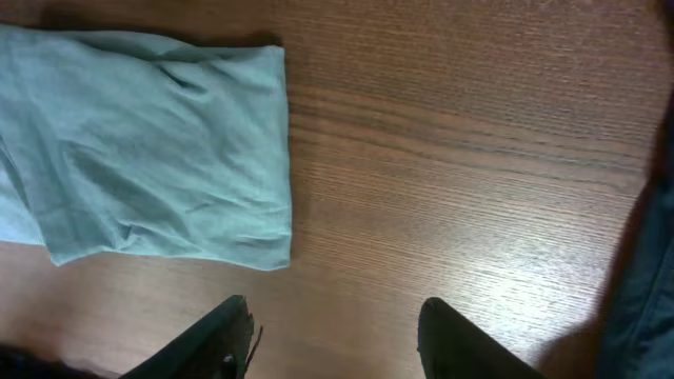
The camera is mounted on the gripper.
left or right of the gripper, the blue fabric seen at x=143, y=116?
Left.
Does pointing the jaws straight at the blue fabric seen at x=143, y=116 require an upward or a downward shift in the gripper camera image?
Up.
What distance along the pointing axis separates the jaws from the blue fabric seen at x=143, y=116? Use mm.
156 millimetres.
